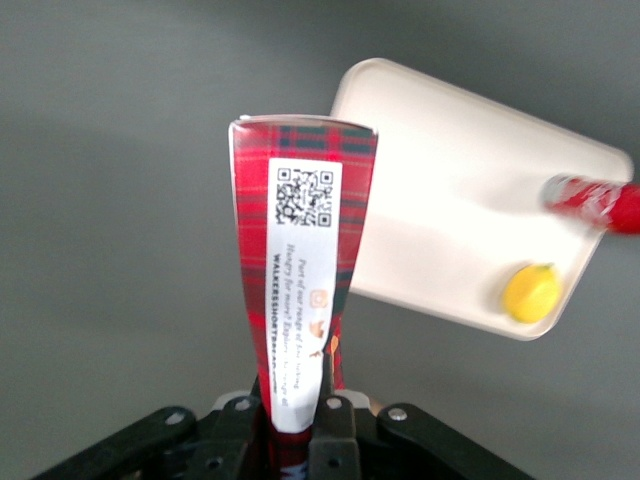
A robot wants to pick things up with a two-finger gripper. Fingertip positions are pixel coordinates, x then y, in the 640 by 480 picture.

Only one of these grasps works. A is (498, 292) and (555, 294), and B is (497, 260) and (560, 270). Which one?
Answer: A

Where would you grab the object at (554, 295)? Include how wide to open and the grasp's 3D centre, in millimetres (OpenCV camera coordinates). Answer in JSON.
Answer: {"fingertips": [[504, 272], [561, 283]], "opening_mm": 83, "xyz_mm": [274, 43, 502]}

